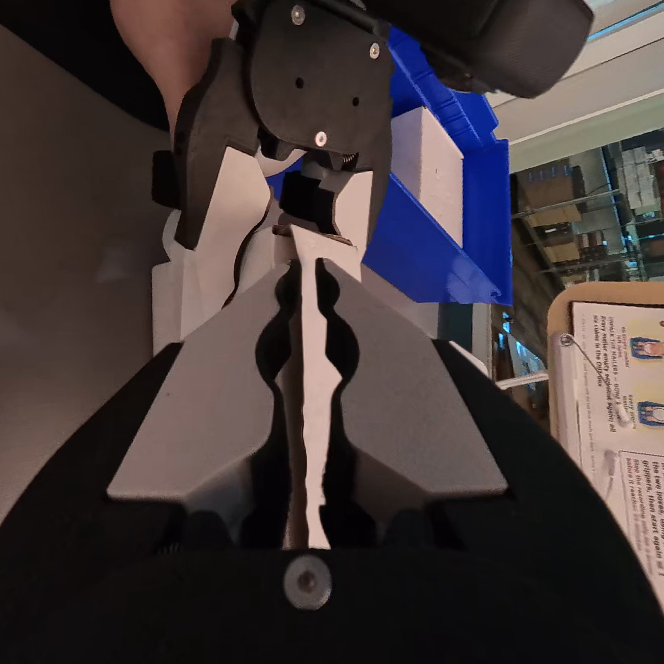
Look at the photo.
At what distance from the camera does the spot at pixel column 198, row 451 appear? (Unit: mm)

72 mm

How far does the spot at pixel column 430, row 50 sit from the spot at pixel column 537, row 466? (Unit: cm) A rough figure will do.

10 cm

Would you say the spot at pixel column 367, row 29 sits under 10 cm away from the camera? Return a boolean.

False

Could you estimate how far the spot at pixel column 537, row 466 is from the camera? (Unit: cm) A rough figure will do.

7 cm

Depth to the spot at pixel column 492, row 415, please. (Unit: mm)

80 mm

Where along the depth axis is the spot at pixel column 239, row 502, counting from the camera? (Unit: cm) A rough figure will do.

7 cm

